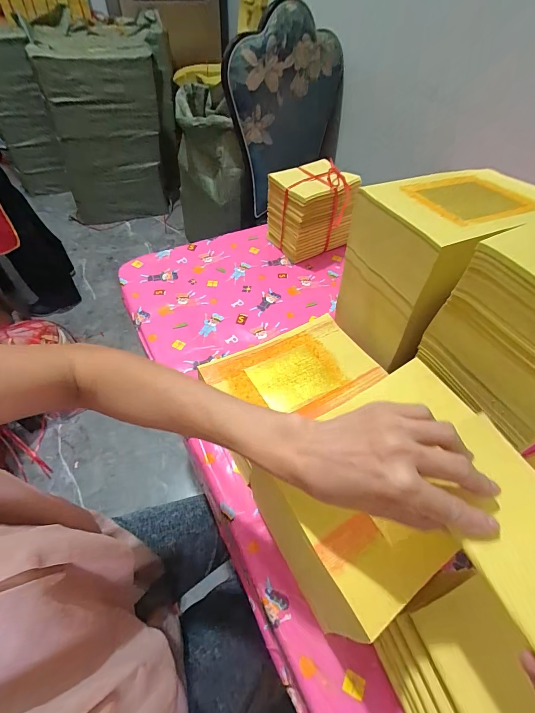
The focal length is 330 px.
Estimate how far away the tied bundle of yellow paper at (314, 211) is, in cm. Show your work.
Endpoints: (314, 162), (314, 257)
True size ≈ 20.9 cm
Size in the image = 257 − 162 = 95 px
Distance from the camera = focal length × true size / size in the image = 330 × 20.9 / 95 = 72.6 cm
